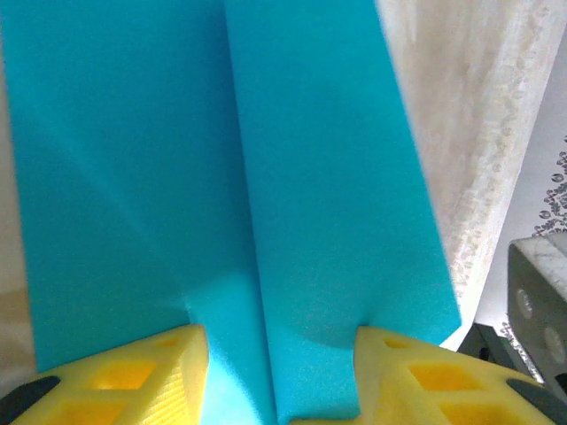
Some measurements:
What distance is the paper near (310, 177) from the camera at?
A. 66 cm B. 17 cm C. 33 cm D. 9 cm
D.
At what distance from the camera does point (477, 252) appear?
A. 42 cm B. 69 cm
A.
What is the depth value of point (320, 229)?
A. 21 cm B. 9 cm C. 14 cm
B.
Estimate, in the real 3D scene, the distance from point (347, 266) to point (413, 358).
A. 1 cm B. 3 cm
B.
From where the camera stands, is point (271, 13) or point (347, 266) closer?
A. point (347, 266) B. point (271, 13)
B.
